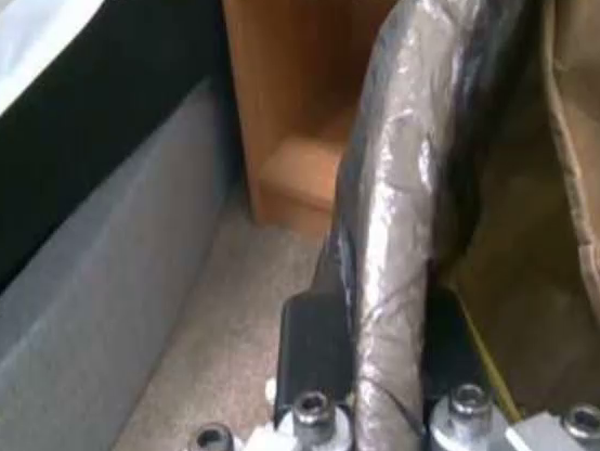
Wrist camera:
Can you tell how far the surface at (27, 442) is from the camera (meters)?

0.450 meters

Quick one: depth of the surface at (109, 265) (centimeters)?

51.5 centimeters

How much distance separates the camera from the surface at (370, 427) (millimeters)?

92 millimeters

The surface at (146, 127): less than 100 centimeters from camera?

yep

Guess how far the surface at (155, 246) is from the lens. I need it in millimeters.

584 millimeters

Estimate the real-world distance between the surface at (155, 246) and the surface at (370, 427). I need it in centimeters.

52.1 centimeters

